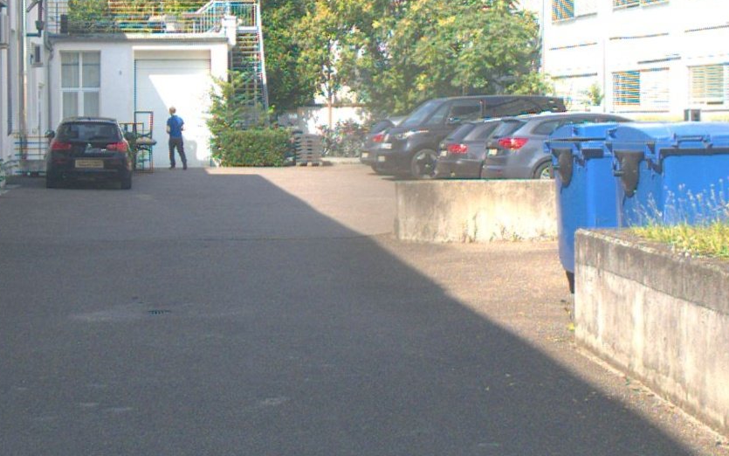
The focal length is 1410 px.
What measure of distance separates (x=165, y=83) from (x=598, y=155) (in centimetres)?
3509

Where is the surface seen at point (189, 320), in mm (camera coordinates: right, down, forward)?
(-1396, 696, 11179)

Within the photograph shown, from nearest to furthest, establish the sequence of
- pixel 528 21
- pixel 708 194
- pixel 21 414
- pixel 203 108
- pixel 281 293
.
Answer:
pixel 21 414, pixel 708 194, pixel 281 293, pixel 203 108, pixel 528 21

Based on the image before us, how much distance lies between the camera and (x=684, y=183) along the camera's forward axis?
9.26 meters

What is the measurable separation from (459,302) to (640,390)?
3902 millimetres

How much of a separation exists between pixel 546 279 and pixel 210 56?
109 ft

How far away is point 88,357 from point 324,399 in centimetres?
217

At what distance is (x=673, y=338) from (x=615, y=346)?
3.26ft

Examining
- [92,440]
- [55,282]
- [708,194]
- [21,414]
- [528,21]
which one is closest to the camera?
[92,440]

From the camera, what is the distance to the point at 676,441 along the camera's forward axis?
672cm

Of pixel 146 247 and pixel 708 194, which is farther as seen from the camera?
pixel 146 247

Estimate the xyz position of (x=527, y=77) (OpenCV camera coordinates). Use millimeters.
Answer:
(5601, -4973, 49127)

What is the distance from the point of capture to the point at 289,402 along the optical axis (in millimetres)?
7651

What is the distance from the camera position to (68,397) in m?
7.87

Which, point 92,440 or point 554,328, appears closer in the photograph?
point 92,440

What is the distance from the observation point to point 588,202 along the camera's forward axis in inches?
441

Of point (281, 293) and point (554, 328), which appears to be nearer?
point (554, 328)

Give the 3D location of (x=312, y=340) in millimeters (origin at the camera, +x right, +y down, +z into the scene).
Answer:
(-362, 731, 9710)

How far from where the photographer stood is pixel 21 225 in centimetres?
1930

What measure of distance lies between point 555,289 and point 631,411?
4836mm

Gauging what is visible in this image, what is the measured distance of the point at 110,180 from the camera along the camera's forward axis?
28872 mm

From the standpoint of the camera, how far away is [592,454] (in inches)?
259

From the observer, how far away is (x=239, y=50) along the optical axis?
5512 centimetres
